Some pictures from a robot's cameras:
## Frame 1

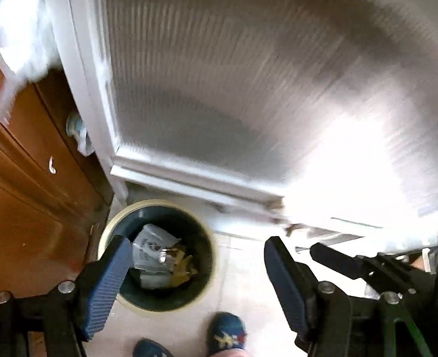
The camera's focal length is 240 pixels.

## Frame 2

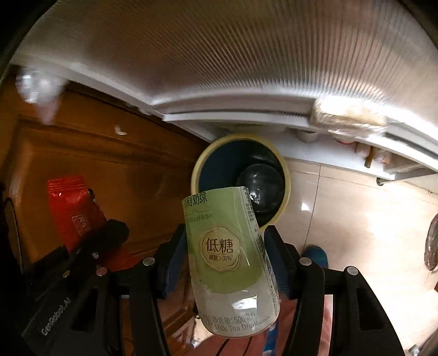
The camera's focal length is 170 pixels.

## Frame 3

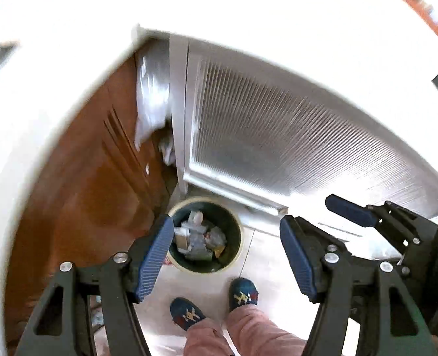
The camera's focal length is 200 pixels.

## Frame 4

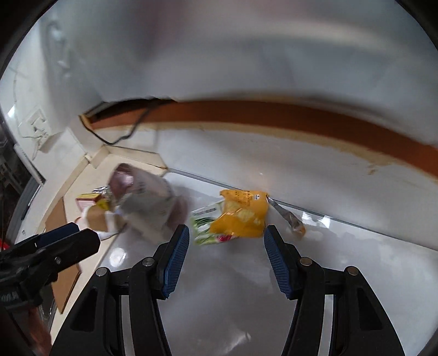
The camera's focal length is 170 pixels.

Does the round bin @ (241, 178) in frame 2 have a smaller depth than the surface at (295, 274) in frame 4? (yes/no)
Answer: no
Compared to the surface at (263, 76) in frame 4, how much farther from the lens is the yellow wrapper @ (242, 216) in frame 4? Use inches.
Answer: 4.0 inches
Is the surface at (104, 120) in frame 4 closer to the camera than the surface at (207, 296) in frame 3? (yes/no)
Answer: yes
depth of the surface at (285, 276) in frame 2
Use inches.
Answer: 2.9 inches
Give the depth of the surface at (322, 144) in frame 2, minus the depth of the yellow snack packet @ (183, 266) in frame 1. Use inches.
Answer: -8.4 inches
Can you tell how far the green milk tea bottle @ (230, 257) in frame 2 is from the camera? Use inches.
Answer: 3.7 inches
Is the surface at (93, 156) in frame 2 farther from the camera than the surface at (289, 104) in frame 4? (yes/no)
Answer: yes
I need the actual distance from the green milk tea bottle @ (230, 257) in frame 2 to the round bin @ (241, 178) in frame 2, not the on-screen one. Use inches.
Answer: 19.3 inches
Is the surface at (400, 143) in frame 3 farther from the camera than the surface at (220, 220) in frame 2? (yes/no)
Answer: yes
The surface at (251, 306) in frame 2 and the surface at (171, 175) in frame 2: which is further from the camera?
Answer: the surface at (171, 175) in frame 2
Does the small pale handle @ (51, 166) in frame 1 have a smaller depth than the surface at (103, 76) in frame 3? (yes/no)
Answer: no
